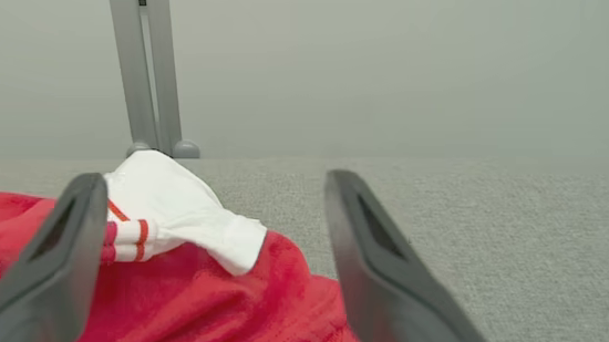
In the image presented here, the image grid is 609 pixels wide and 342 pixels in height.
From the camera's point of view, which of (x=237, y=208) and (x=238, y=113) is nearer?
(x=237, y=208)

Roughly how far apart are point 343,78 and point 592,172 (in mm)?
347

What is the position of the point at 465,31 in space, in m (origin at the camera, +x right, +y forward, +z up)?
(0.196, 0.722, 0.174)

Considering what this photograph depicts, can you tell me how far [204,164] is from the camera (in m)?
0.465

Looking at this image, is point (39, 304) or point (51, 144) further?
point (51, 144)

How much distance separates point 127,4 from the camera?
2.257 ft

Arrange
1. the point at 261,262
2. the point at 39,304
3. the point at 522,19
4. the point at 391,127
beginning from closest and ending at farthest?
the point at 39,304 < the point at 261,262 < the point at 522,19 < the point at 391,127

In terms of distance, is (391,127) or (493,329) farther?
(391,127)

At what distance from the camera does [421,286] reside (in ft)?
0.280

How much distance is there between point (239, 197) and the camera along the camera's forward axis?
401mm

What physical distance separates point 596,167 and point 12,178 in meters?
0.465

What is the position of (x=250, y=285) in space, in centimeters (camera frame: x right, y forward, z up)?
(-2.5, 25.7, -5.3)

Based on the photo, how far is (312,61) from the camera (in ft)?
2.401

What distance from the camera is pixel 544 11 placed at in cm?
71.5

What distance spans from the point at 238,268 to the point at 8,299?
175 millimetres

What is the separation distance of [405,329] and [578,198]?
1.269 feet

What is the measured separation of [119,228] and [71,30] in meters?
0.573

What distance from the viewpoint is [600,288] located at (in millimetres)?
334

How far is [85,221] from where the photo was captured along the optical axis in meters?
0.090

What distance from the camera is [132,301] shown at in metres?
0.233

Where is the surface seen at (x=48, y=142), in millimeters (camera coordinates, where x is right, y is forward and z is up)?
(-382, 771, 42)

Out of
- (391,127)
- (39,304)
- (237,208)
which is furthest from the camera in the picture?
(391,127)

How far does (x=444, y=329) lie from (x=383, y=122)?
2.324 feet
